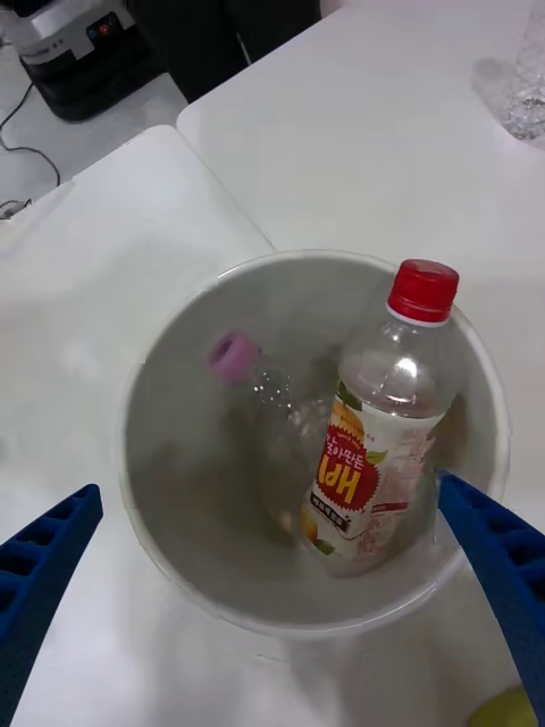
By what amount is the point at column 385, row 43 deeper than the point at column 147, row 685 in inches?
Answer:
10.3
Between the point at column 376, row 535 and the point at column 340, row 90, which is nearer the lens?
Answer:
point at column 376, row 535
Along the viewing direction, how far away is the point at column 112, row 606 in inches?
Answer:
17.4
